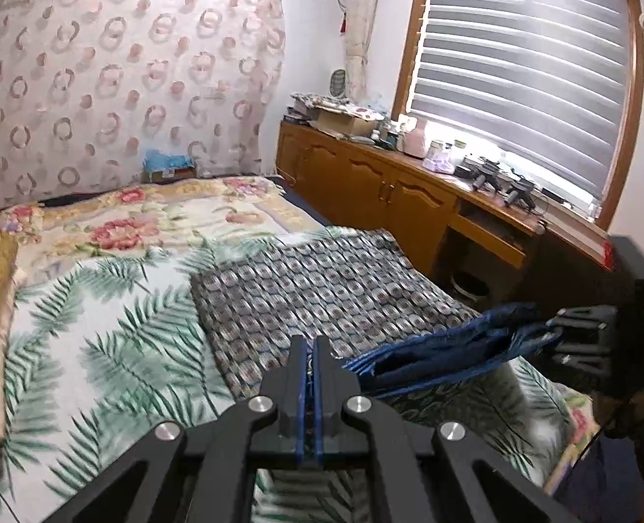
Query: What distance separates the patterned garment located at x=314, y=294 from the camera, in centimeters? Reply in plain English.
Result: The patterned garment located at x=314, y=294 sits 33.5 cm from the camera.
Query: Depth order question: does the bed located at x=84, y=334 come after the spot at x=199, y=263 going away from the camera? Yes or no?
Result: no
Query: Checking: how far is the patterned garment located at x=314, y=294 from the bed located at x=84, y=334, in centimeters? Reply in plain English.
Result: The estimated distance from the bed located at x=84, y=334 to the patterned garment located at x=314, y=294 is 25.5 cm.
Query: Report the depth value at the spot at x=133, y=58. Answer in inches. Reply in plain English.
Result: The distance from the camera to the spot at x=133, y=58 is 48.9 in.
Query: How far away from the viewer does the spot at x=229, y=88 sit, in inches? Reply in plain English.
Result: The camera is separated from the spot at x=229, y=88 by 68.1 in.
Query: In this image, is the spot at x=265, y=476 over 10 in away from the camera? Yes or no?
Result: no
